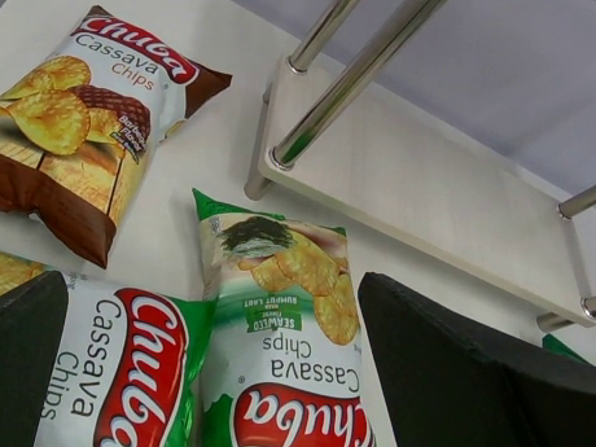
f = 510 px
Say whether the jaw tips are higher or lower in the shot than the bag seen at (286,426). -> higher
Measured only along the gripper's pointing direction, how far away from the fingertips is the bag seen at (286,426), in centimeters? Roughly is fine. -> 4
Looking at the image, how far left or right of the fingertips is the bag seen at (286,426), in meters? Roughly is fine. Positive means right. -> +0.05
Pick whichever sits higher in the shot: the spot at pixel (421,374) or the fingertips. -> the fingertips
